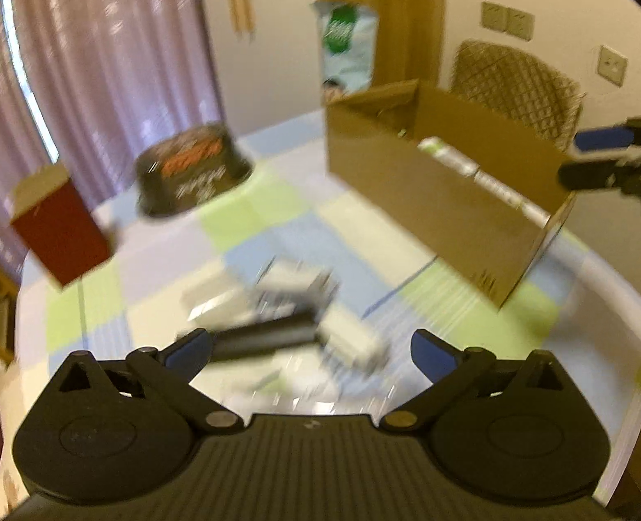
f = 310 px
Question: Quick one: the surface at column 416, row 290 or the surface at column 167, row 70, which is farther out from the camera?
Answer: The surface at column 167, row 70

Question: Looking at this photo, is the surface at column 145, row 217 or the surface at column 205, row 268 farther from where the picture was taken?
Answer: The surface at column 145, row 217

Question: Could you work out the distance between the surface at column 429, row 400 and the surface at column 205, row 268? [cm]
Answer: Around 34.1 cm

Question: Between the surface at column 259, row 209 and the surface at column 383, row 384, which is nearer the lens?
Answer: The surface at column 383, row 384

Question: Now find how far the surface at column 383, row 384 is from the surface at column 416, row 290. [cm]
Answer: Around 11.7 cm

